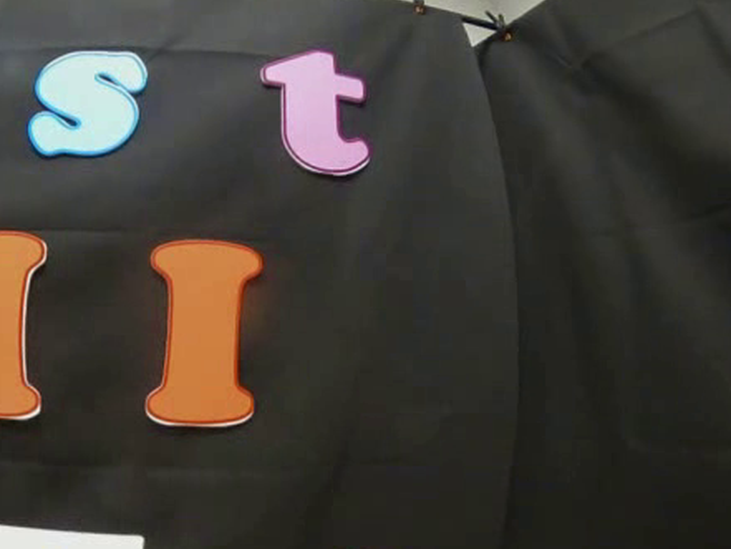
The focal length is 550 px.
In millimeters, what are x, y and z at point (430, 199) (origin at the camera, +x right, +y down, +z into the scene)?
(120, -150, 942)

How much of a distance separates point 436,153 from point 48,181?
682 mm

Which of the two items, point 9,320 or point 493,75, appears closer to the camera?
point 9,320

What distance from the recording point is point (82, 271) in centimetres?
67.5

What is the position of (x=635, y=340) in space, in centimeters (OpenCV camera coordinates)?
(44.2, 10.0, 76.7)

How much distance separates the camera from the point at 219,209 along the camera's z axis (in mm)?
779

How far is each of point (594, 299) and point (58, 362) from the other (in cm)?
85.3

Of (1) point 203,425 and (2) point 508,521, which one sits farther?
(2) point 508,521

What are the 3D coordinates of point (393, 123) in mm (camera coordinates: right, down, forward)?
(66, -317, 960)

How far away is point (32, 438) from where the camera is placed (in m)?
0.595

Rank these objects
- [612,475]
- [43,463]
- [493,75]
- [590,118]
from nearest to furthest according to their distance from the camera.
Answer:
[43,463], [612,475], [590,118], [493,75]

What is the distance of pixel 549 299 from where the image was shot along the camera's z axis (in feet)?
3.054

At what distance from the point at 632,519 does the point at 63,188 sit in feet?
3.427

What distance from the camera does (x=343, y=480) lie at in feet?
2.495

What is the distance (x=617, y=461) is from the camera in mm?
729

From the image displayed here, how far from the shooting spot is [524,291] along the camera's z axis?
97.7 centimetres

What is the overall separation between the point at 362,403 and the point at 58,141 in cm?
66.8

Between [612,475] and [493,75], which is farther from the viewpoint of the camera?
[493,75]

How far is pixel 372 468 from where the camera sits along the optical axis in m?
0.783

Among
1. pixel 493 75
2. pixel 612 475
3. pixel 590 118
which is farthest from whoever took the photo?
pixel 493 75

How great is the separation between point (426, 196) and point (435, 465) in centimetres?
51.8

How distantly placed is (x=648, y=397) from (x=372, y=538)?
0.506 meters

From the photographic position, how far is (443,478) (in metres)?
0.828
